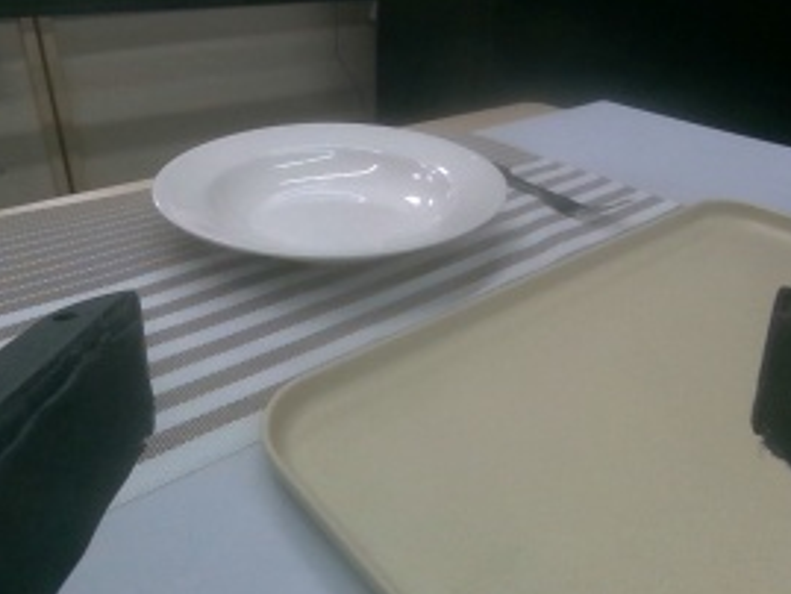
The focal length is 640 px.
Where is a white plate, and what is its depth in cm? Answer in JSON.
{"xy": [330, 189], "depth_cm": 44.6}
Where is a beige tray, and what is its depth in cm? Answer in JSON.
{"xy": [583, 419], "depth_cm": 25.7}
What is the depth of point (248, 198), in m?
0.417
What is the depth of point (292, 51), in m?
1.717
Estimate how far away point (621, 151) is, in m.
0.570
